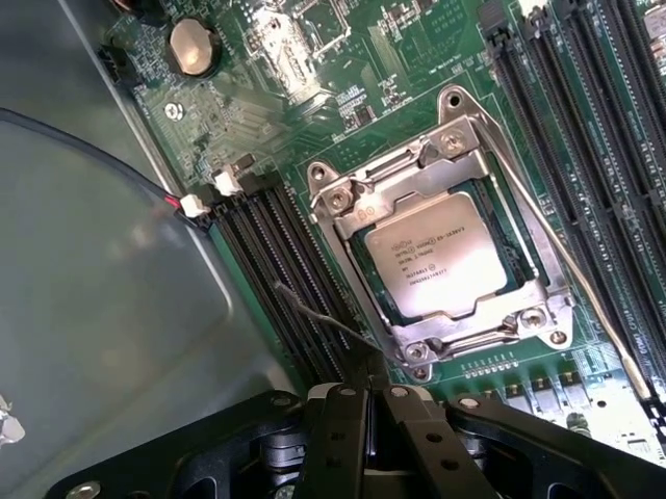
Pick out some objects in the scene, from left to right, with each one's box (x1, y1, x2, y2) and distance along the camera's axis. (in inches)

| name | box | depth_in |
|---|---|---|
| green motherboard | [103, 0, 666, 464] | 5.9 |
| black memory slot | [217, 214, 323, 386] | 7.3 |
| black memory slot | [234, 203, 337, 383] | 7.1 |
| black memory slot | [237, 198, 340, 379] | 7.0 |
| black memory slot | [247, 198, 343, 378] | 7.1 |
| black memory slot | [265, 190, 349, 365] | 7.1 |
| black memory slot | [268, 186, 358, 330] | 6.9 |
| black cable | [274, 282, 384, 354] | 7.3 |
| metal CPU socket frame | [307, 85, 574, 382] | 6.0 |
| silver computer processor | [365, 192, 507, 318] | 5.9 |
| black memory slot | [489, 30, 652, 375] | 5.1 |
| black memory slot | [524, 10, 666, 374] | 4.9 |
| black memory slot | [562, 8, 666, 376] | 4.7 |
| black memory slot | [600, 0, 666, 132] | 4.5 |

